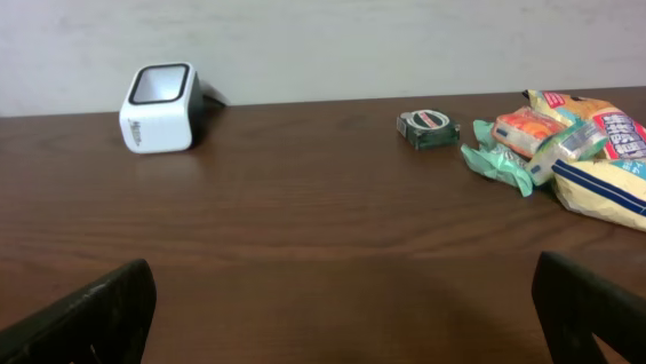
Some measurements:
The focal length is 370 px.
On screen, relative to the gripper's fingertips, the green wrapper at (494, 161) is higher.
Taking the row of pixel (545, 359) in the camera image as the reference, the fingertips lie above it.
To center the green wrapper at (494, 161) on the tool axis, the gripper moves 17.0 cm to the right and 10.3 cm down.
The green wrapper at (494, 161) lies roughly 35.8 cm from the fingertips.
